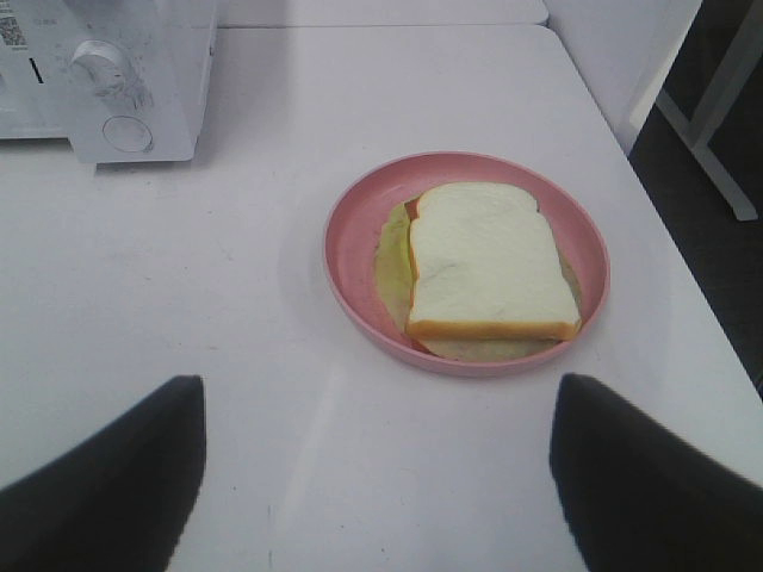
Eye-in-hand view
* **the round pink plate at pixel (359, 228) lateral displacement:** 0.4 inches to the left
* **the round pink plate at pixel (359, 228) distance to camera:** 18.2 inches
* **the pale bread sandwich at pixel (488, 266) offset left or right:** 3.0 inches to the right
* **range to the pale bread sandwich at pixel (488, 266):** 15.4 inches
